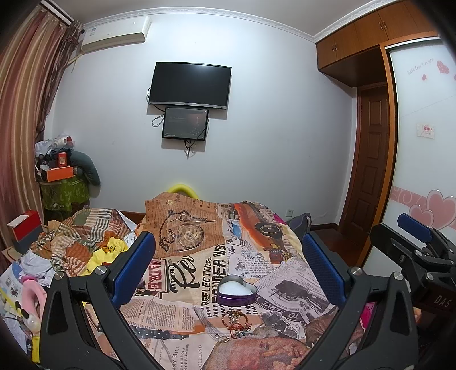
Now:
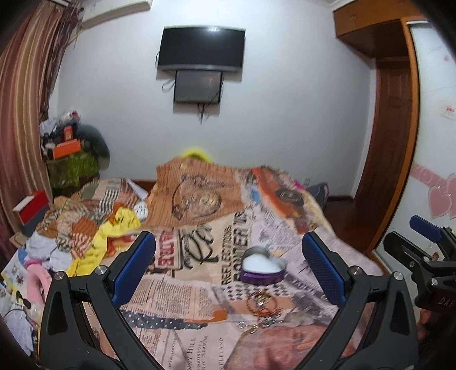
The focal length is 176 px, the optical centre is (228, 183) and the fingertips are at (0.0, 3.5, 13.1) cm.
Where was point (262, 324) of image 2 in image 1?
[234, 336]
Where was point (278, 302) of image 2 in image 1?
[248, 319]
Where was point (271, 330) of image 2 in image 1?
[241, 340]
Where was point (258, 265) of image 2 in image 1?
[234, 290]
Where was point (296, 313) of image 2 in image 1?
[264, 327]
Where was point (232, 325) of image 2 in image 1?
[210, 336]
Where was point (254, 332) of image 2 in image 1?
[227, 341]
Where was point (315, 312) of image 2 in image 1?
[281, 327]
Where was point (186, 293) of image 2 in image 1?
[172, 310]
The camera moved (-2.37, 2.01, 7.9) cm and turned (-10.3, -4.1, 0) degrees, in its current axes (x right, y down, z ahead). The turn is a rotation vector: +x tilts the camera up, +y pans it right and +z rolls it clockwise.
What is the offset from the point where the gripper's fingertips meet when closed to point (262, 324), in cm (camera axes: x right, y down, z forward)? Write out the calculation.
Match in image 1: (234, 336)
Lens distortion: too large to triangulate
Depth ≈ 20.9 cm
Right of the camera ≈ 5.4 cm
Down from the camera ≈ 22.7 cm
Offset = (right, down, depth) − fingertips = (5.4, 22.7, 20.9) − (0.0, 3.5, 13.1) = (5.4, 19.2, 7.8) cm
Would closing now pinch that exact spot? no
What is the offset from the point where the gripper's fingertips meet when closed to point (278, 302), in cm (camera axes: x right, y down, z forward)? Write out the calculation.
Match in image 1: (248, 319)
Lens distortion: too large to triangulate
Depth ≈ 25.3 cm
Right of the camera ≈ 8.9 cm
Down from the camera ≈ 21.4 cm
Offset = (right, down, depth) − fingertips = (8.9, 21.4, 25.3) − (0.0, 3.5, 13.1) = (8.9, 17.9, 12.2) cm
Would closing now pinch that exact spot? no
